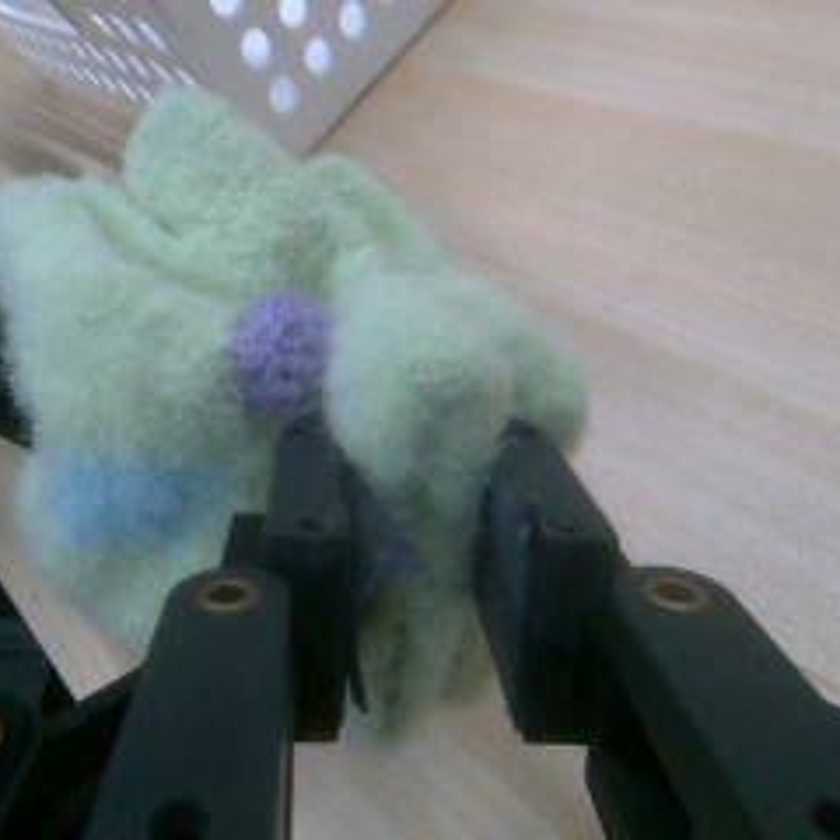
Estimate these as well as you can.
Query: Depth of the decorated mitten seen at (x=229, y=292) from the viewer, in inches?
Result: 3.7 in from the camera.
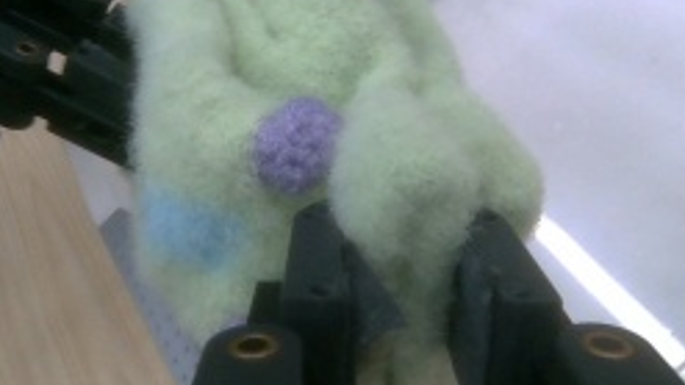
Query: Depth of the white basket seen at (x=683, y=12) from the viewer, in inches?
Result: 9.7 in from the camera.
